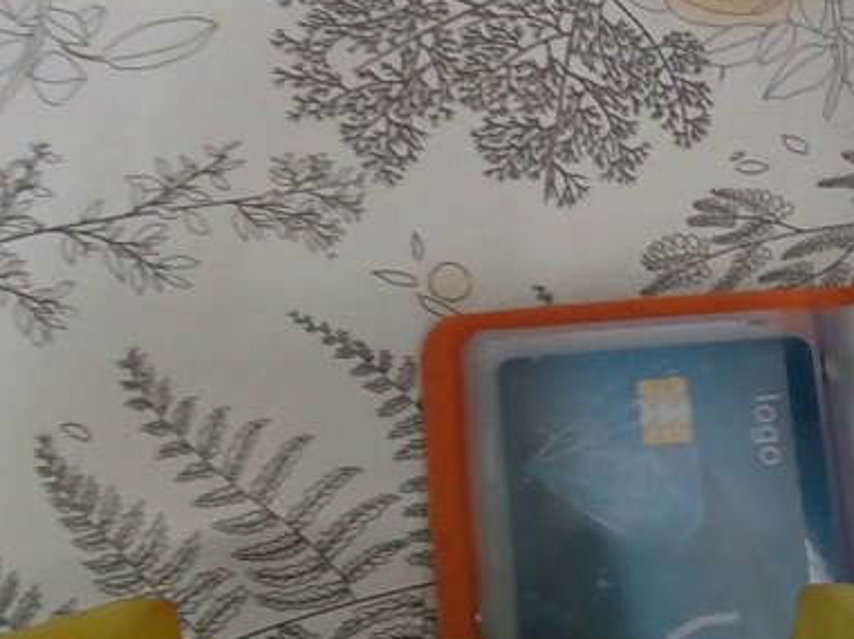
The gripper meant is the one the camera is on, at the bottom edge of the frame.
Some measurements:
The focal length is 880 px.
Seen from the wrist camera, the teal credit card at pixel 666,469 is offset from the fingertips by 30 millimetres right.
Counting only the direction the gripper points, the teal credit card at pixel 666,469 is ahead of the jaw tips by 49 millimetres.
